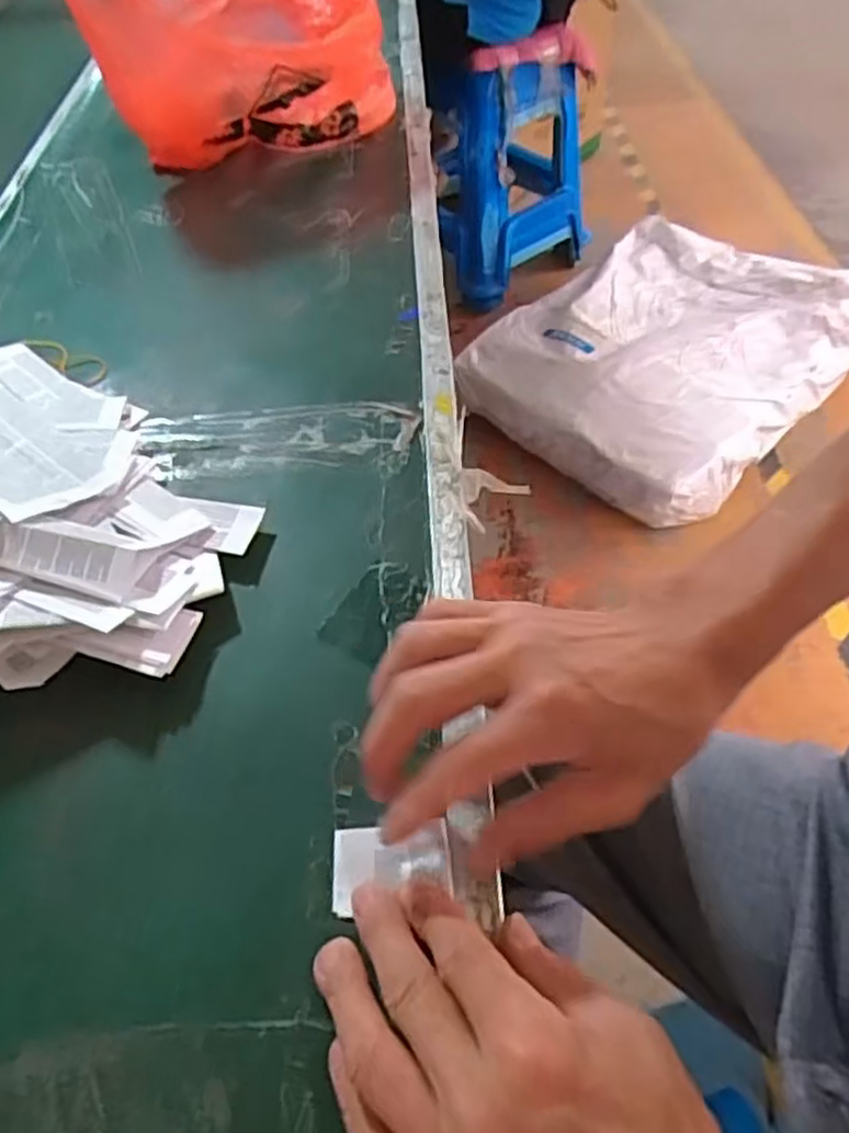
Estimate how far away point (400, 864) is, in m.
0.336
